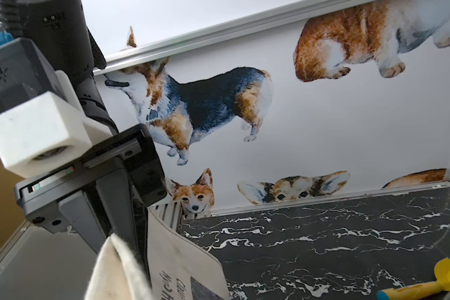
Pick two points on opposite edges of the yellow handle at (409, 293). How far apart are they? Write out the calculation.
Real span ≈ 10.6 cm
Edge pixels: (378, 299), (441, 287)
Span in the image = √((441 - 378)² + (299 - 287)²) = 64 px
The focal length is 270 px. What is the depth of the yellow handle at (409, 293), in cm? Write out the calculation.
Distance = focal length × real span / span in the image = 270 × 10.6 / 64 = 44.7 cm
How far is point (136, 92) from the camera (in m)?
0.654
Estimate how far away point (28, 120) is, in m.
0.098
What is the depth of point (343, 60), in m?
0.563
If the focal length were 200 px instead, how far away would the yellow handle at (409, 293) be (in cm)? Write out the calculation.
Distance = focal length × real span / span in the image = 200 × 10.6 / 64 = 33.1 cm
